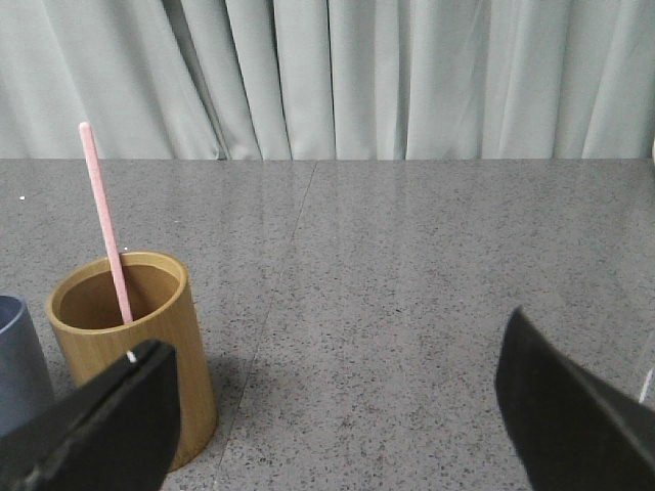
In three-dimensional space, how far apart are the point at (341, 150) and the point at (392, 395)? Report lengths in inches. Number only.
18.4
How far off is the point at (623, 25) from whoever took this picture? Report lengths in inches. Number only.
25.4
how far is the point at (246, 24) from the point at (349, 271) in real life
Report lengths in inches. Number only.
15.4
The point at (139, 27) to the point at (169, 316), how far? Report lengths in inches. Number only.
22.4
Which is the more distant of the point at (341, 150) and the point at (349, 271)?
point at (341, 150)
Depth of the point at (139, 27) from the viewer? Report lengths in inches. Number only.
28.3
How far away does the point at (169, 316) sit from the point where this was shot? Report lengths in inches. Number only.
11.7
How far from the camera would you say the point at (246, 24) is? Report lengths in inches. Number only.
27.5
